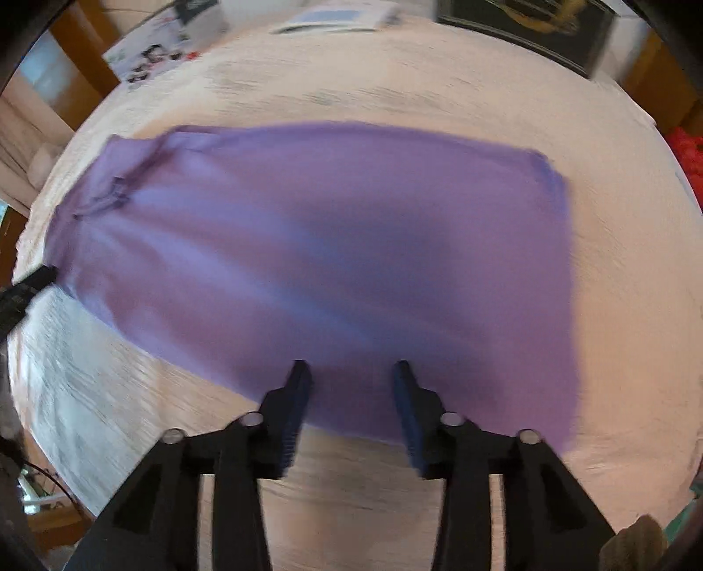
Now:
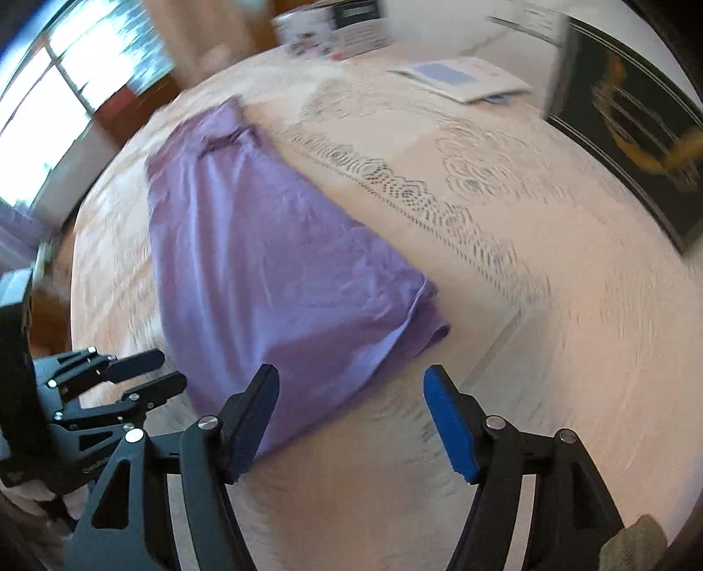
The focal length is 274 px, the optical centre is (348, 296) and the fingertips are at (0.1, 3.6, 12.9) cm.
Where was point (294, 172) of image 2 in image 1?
[297, 126]
